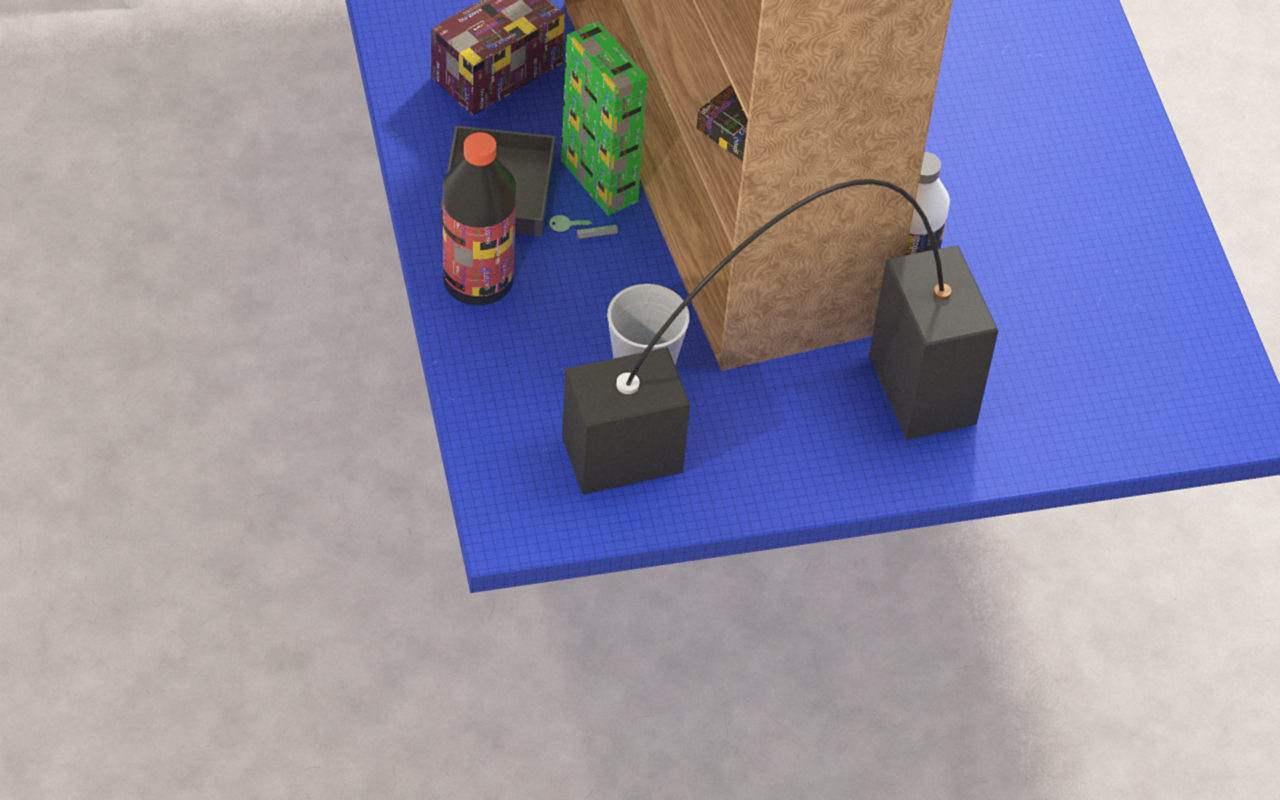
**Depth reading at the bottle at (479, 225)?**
~2.9 m

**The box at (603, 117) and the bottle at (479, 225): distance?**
~0.2 m

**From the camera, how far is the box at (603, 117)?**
~3.0 m

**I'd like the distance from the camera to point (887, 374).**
~3.0 m

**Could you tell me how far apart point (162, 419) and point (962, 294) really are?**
~1.4 m

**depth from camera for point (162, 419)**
~3.9 m

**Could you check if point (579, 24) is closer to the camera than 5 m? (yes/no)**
yes

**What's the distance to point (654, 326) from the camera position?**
~3.0 m

